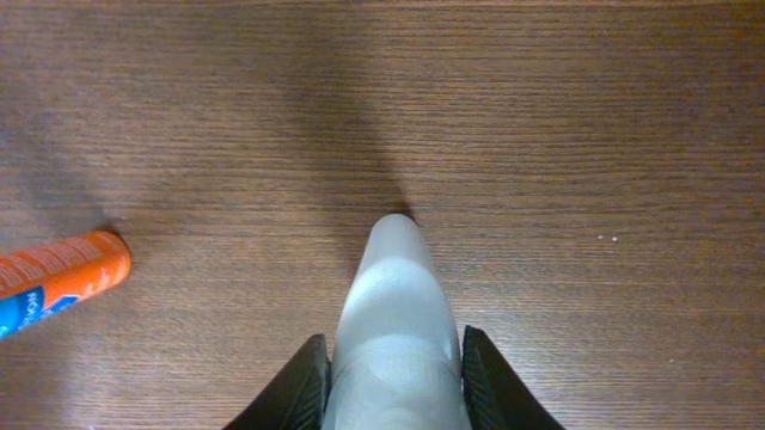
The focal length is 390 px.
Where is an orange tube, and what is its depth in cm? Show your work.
Pixel: (54, 274)
Opposite edges: (41, 246), (69, 305)
Apparent size = sqrt((69 - 41)^2 + (305 - 246)^2) = 65 px
Real size ≈ 2.5 cm
Depth = focal length * real size / apparent size = 390 * 2.5 / 65 = 15.0 cm
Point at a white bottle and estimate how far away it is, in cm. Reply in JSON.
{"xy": [397, 392], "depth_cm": 7.5}
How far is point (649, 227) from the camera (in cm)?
18.4
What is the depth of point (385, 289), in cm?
9.8
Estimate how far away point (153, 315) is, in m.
0.191
